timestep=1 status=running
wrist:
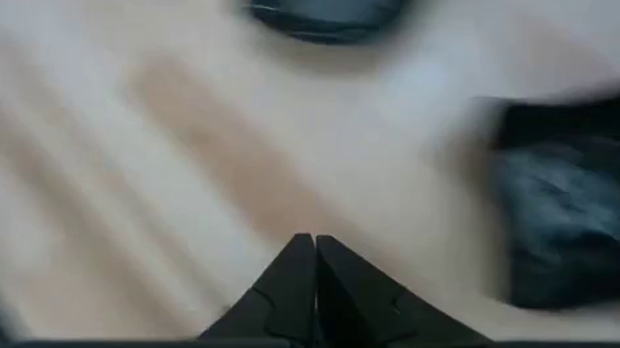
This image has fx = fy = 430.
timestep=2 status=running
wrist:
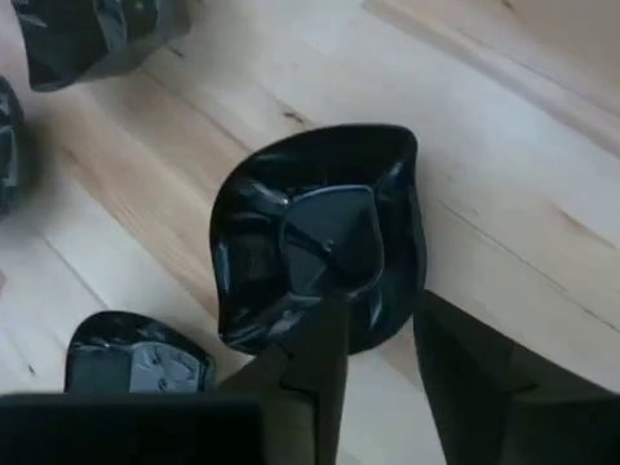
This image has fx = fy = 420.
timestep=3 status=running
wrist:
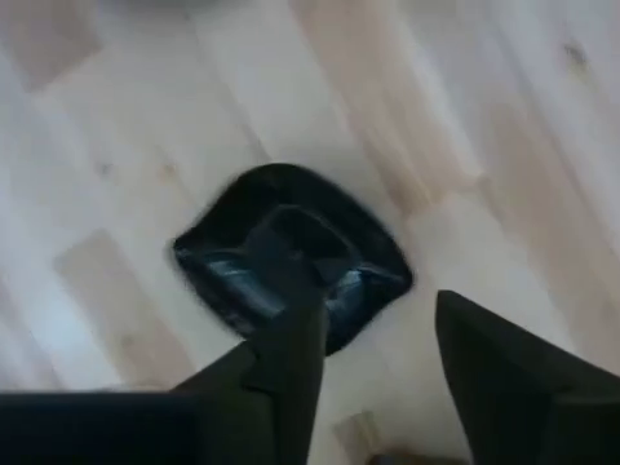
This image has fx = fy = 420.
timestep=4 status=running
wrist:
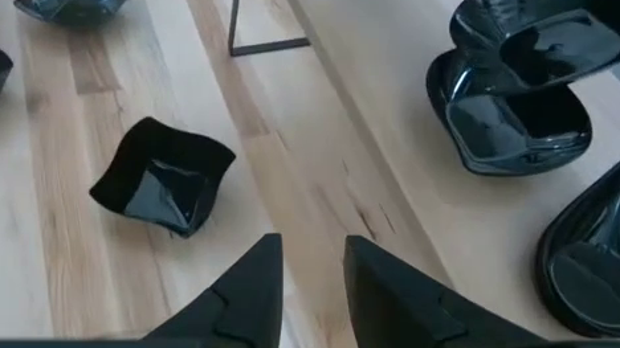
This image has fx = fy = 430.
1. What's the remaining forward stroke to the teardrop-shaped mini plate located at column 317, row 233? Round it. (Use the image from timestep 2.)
About 2 inches along the axis.
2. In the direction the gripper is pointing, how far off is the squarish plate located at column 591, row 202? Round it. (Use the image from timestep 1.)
About 3 inches along the axis.
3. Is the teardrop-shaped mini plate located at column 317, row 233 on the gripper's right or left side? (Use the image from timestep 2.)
Pretty sure it's left.
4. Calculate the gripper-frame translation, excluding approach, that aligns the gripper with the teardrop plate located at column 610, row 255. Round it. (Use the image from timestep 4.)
6 inches right and 2 inches down to line up with the teardrop plate located at column 610, row 255.
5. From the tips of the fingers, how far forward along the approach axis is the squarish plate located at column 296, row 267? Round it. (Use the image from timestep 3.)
3 inches in the pointing direction.
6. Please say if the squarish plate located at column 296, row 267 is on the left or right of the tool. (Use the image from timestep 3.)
Left, as far as I can tell.
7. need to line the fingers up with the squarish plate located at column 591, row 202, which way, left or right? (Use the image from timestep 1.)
Hmm, right.
